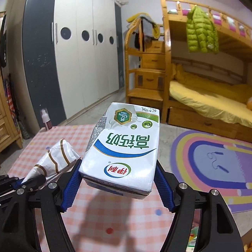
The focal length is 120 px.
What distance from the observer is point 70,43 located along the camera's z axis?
41.80 inches

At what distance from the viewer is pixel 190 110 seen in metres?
1.13

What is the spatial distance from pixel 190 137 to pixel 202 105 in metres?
0.35

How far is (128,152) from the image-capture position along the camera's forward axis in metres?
0.11

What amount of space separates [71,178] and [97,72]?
1.89 m

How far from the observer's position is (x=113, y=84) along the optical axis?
7.504 ft

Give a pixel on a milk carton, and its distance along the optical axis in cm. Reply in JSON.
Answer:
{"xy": [124, 147], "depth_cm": 11.7}

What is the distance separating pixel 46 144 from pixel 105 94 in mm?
1858

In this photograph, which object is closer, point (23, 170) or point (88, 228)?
point (88, 228)

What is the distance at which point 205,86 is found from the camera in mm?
1672

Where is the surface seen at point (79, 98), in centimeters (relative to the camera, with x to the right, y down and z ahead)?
(-60.6, -37.3, 148.7)

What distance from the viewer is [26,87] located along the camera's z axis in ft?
2.49

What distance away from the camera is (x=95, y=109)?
67.98 inches

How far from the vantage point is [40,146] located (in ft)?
1.12

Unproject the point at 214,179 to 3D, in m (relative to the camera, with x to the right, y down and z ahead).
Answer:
(0.656, 0.378, 0.629)

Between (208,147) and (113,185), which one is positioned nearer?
(113,185)

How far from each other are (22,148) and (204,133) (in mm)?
2023

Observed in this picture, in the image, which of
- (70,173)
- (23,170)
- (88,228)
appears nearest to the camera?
(70,173)
